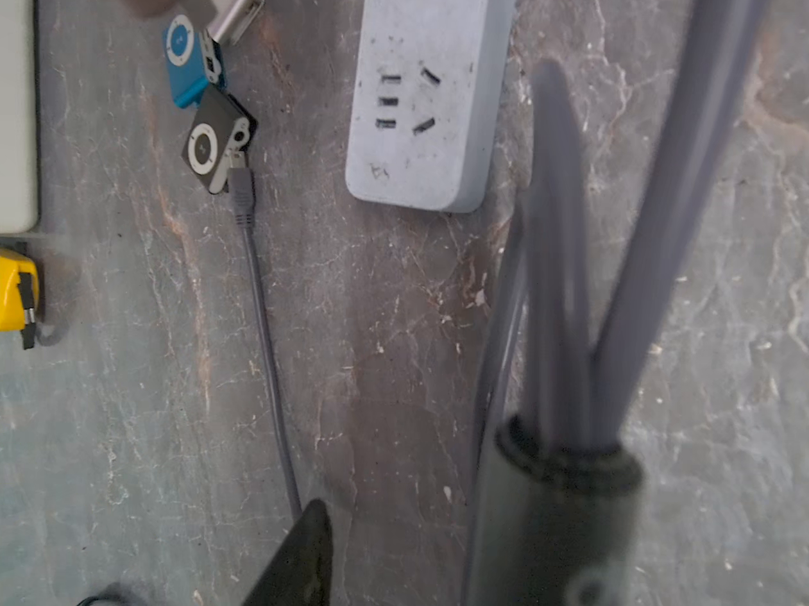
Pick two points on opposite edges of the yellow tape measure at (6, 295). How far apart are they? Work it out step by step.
Actual size ≈ 5.5 cm
Edge pixels: (3, 330), (10, 251)
Size in pixels = √((10 − 3)² + (330 − 251)²) = 79 px
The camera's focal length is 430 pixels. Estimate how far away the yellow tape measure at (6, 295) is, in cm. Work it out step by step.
Depth = focal length × actual size ÷ size in pixels = 430 × 5.5 ÷ 79 = 29.9 cm
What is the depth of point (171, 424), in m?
0.255
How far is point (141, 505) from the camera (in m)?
0.275
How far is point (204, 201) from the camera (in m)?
0.230
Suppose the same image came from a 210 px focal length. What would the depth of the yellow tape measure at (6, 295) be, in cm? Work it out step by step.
Depth = focal length × actual size ÷ size in pixels = 210 × 5.5 ÷ 79 = 14.6 cm
